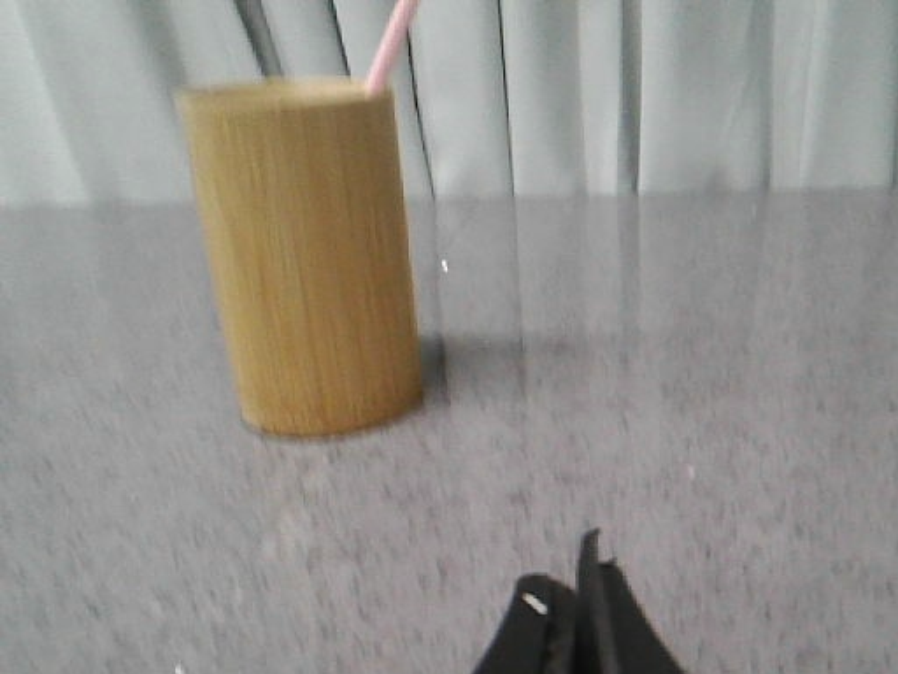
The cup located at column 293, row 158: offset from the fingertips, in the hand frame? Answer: left by 3.9 inches, up by 1.7 inches, forward by 8.9 inches
